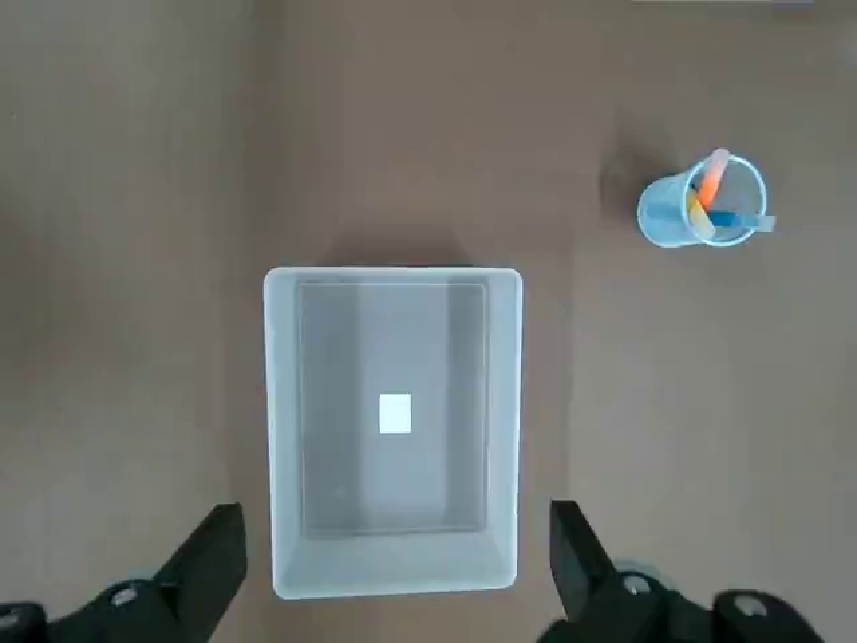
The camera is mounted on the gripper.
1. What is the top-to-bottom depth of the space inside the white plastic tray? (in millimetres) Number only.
94
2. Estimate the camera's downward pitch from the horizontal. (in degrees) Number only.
83
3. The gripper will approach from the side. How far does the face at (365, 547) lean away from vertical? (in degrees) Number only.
7
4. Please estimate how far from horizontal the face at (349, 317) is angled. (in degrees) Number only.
1
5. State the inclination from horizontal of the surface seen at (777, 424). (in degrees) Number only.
0
